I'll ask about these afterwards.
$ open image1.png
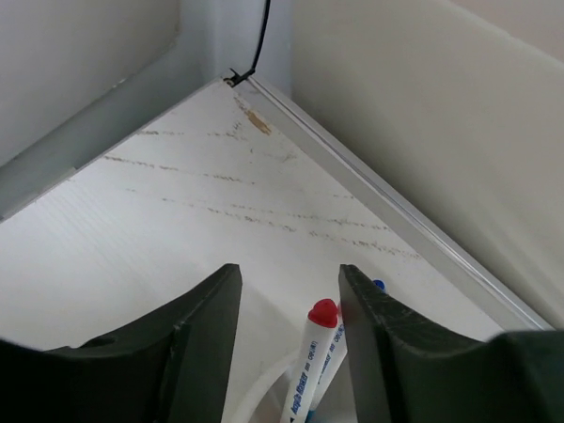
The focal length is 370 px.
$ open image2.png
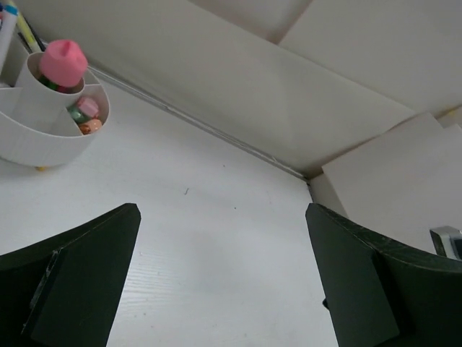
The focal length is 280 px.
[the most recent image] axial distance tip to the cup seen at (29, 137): 0.149 m
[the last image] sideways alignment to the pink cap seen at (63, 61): left by 0.178 m
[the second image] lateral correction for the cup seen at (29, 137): left
